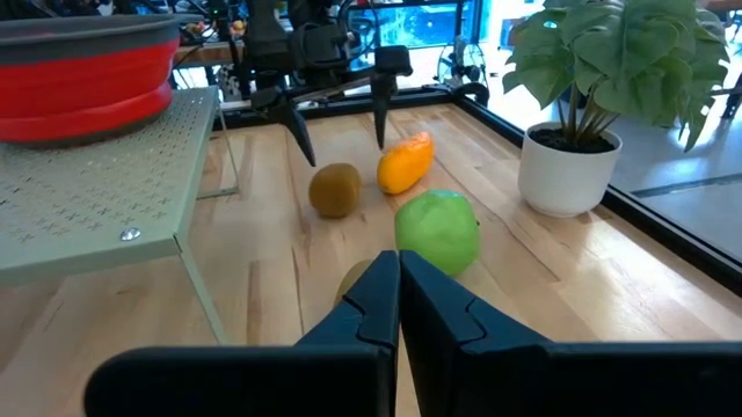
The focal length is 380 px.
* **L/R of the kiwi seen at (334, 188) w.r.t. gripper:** left
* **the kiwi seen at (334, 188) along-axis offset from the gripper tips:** 31cm
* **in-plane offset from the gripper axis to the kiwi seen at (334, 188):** left: 5cm, down: 7cm
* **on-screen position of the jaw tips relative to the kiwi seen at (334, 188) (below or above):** below
